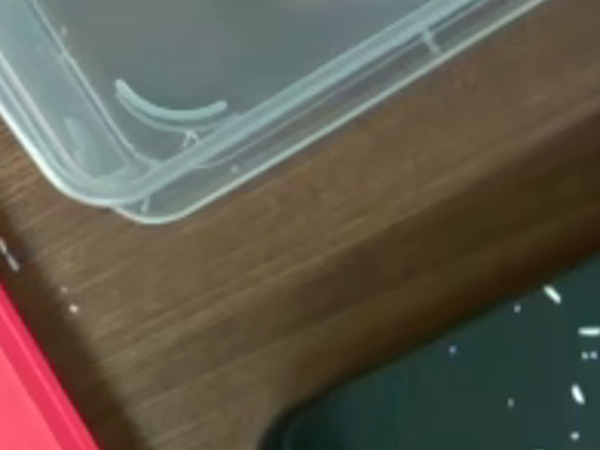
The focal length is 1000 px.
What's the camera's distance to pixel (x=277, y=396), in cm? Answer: about 35.2 centimetres
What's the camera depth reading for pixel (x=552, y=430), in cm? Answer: about 35.4 centimetres
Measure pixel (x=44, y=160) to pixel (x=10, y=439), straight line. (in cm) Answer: about 10.3 centimetres
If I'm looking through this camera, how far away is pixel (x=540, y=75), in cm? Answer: about 35.5 centimetres
